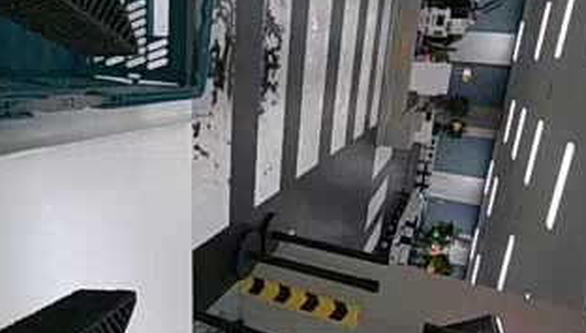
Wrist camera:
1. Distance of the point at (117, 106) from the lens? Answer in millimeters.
The point at (117, 106) sits about 307mm away.
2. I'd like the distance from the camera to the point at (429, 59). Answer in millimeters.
Maybe 8504mm.
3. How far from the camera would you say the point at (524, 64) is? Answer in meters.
I'd estimate 10.999m.
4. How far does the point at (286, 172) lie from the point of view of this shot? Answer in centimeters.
Looks like 317.7cm.
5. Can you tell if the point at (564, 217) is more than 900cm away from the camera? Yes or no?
no
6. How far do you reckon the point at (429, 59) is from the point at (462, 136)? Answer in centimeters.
Straight line: 759.0cm.
